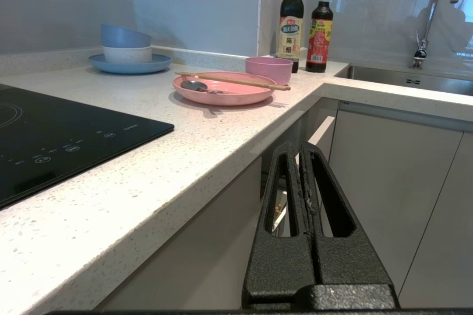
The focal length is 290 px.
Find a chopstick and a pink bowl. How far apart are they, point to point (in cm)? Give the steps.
Chopstick: pixel (217, 78), depth ≈ 54.8 cm
Pink bowl: pixel (270, 67), depth ≈ 61.3 cm
Difference across the image ≈ 10.9 cm
Depth difference = 61.3 - 54.8 = 6.5 cm
Total distance = √(difference across the image² + depth difference²) = √(10.9² + 6.5²) = 12.7 cm
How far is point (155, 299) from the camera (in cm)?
29.8
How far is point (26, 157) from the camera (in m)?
0.274
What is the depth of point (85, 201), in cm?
23.2
